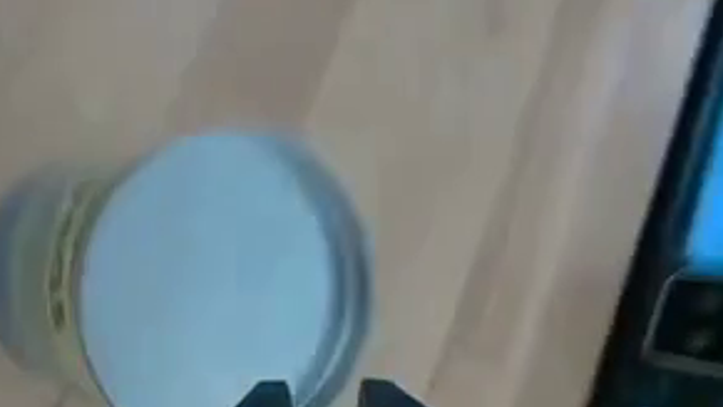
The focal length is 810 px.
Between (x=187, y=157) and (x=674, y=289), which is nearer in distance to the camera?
(x=187, y=157)

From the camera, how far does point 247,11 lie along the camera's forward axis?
27.4 cm

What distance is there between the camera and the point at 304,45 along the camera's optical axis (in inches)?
11.31

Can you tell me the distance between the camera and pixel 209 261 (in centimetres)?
16.0

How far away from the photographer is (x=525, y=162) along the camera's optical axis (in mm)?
353

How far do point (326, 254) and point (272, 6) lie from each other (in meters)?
0.13

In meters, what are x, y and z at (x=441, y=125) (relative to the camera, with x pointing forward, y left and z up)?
(0.325, -0.029, 0.030)

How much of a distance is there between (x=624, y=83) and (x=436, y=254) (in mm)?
136

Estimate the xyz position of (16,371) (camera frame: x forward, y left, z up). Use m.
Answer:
(0.222, 0.102, -0.049)

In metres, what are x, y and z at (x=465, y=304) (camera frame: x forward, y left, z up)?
(0.332, -0.041, -0.041)

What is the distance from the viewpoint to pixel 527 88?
1.162 ft

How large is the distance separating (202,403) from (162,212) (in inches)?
1.57

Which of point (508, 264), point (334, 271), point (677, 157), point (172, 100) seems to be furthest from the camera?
point (677, 157)

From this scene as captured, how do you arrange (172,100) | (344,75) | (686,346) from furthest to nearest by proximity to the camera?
1. (686,346)
2. (344,75)
3. (172,100)

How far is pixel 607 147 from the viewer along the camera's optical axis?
1.264ft

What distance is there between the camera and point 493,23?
0.34 meters

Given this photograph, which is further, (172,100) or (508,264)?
(508,264)

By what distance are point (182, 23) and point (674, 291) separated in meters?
0.25

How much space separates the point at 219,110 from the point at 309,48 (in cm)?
4.3

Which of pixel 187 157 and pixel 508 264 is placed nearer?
pixel 187 157

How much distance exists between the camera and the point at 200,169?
15.8 centimetres

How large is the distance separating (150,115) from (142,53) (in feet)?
0.06

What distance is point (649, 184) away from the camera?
15.90 inches
